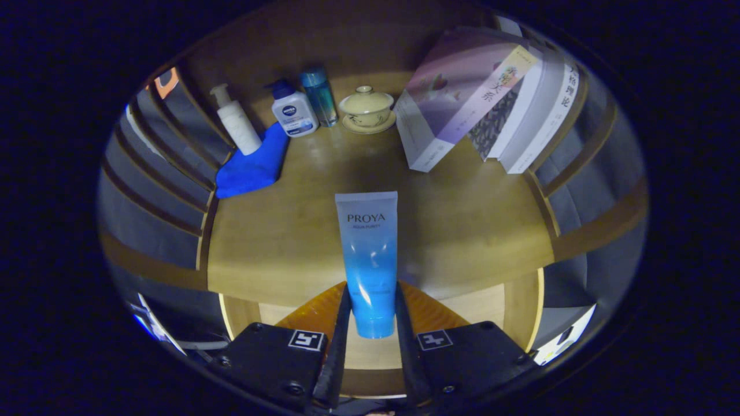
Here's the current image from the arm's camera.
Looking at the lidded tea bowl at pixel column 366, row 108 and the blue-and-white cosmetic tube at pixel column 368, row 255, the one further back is the lidded tea bowl.
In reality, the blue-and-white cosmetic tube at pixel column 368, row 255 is 3.3 centimetres wide.
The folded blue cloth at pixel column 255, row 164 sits 25.3 centimetres from the camera.
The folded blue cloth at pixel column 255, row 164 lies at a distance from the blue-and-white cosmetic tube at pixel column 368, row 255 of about 26.9 centimetres.
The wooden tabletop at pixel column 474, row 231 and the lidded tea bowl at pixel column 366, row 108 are 23.7 centimetres apart.
